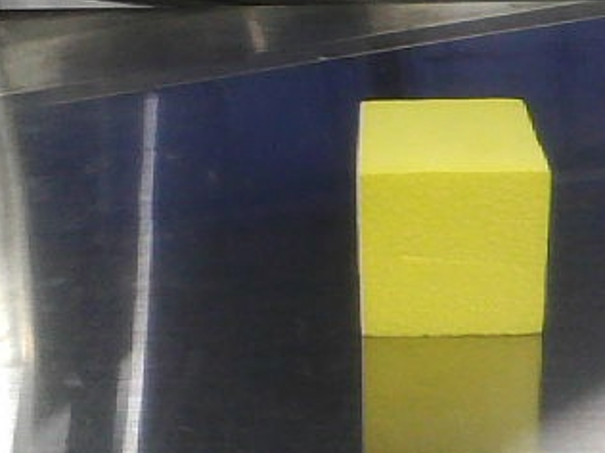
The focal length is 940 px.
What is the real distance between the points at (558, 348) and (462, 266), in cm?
4.3
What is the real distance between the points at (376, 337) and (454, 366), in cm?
2.8
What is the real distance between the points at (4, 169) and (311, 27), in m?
0.28
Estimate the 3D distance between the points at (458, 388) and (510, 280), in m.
0.04
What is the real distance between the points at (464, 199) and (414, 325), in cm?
4.8
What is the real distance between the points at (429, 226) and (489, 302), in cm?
3.4
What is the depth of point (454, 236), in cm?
29.4
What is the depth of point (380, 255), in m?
0.30
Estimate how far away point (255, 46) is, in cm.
69.4
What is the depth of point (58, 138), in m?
0.83
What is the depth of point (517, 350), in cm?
31.0
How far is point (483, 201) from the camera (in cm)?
28.9
